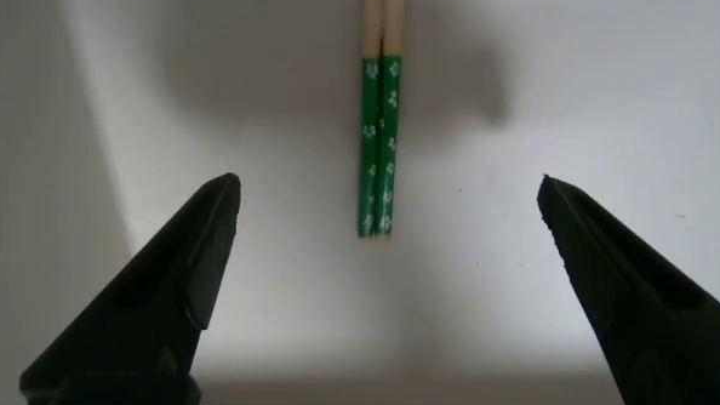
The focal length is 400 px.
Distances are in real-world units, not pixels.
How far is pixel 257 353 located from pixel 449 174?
0.447 feet

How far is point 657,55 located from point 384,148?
0.371 ft

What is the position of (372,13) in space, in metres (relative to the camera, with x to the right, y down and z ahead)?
(0.005, -0.070, 0.145)

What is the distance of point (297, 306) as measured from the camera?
0.198 metres

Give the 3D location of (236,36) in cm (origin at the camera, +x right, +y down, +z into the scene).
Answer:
(-4.7, -6.3, 15.1)

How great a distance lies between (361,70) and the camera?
15.5cm

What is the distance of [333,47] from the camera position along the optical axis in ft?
0.499

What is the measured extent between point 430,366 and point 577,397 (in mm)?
90

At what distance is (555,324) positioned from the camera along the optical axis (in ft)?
0.668

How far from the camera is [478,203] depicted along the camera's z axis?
0.582 feet

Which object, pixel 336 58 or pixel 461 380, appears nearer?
pixel 336 58

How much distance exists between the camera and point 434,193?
0.176m

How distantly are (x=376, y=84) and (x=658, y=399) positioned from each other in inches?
4.96

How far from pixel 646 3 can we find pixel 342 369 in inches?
8.42

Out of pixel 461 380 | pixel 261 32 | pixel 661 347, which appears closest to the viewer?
pixel 661 347

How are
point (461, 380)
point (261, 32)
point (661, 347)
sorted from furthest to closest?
point (461, 380)
point (261, 32)
point (661, 347)

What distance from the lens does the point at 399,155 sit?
0.169 metres

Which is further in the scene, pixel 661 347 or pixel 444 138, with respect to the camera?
pixel 444 138

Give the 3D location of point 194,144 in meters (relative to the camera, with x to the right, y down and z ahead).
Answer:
(-0.070, -0.024, 0.167)

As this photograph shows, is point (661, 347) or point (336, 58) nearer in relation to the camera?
point (661, 347)

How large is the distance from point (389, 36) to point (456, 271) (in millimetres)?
111

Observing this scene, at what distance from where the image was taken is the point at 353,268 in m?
0.191

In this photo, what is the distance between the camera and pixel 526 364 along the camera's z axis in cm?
21.4
